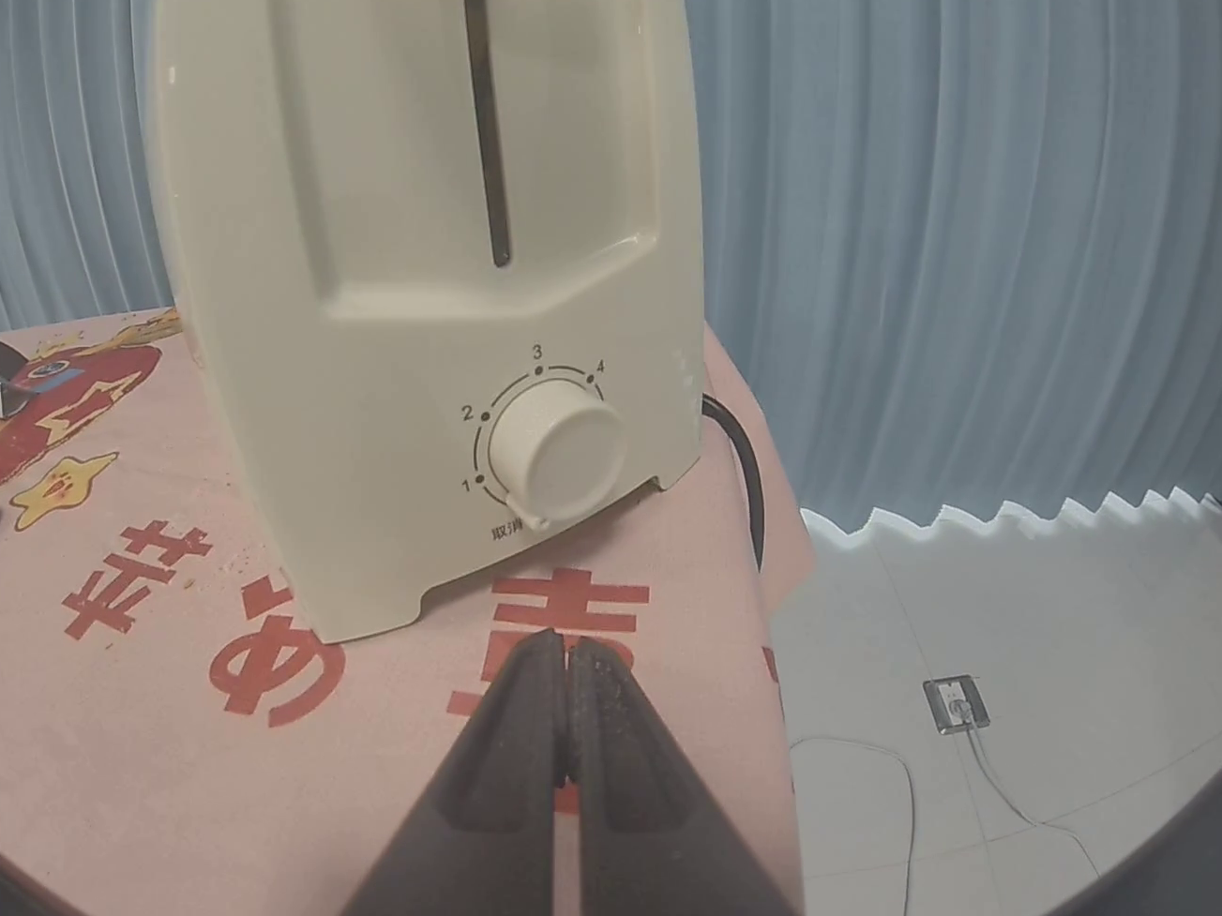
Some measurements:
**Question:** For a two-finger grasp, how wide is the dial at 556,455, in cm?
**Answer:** 3 cm.

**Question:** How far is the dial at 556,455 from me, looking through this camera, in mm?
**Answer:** 100 mm.

